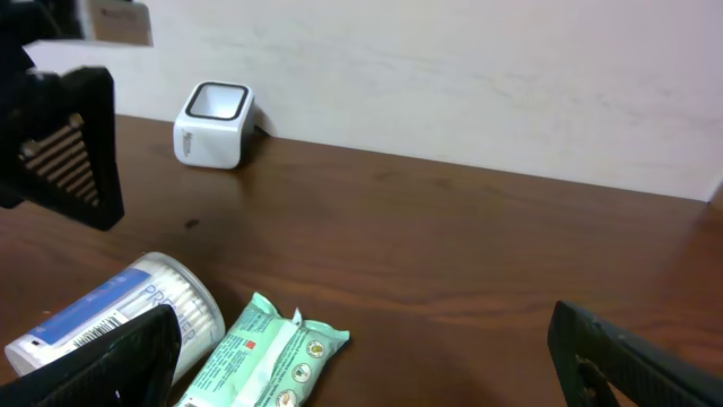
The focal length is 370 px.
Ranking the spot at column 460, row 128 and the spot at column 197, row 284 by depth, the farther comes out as the spot at column 460, row 128.
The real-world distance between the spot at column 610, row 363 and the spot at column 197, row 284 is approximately 21.9 cm.
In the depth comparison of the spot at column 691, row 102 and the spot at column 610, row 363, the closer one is the spot at column 610, row 363.
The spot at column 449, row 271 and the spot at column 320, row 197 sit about 18.6 cm from each other.
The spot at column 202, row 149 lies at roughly 48.1 cm from the camera.
